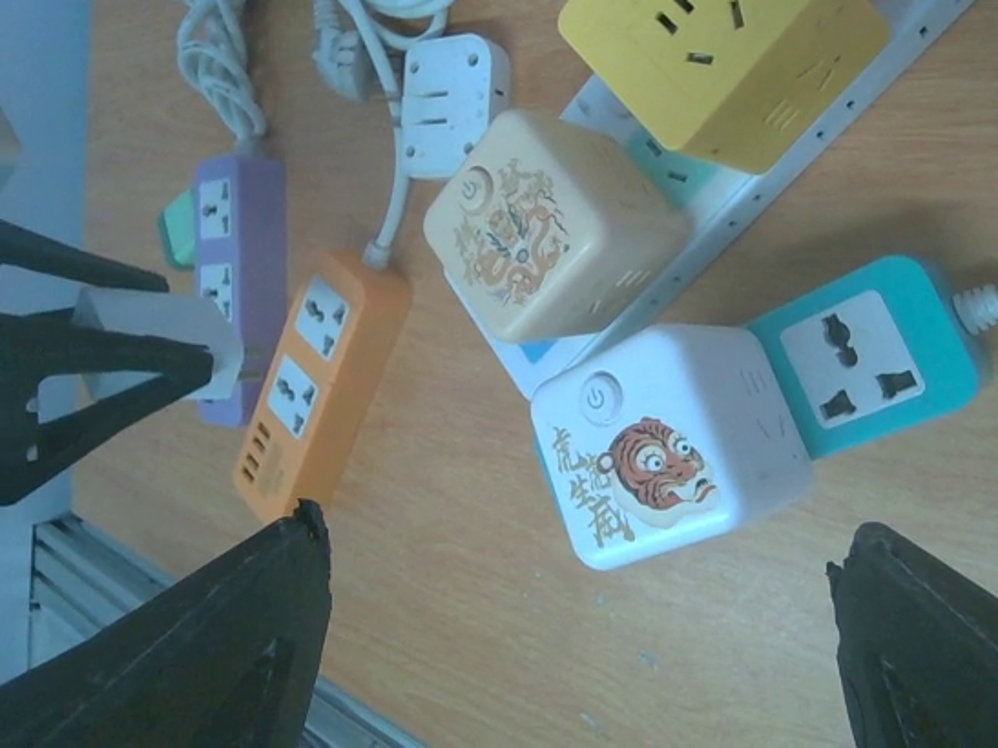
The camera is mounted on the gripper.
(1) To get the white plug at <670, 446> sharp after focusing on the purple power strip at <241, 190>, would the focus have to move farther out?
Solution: no
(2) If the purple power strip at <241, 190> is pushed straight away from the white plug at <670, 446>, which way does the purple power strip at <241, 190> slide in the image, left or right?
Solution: left
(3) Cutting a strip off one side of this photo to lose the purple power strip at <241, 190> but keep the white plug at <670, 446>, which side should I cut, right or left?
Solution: left
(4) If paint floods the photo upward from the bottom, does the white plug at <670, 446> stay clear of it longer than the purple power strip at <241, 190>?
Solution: no
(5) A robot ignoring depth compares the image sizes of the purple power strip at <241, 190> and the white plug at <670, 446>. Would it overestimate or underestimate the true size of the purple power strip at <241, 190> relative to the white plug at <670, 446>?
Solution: underestimate
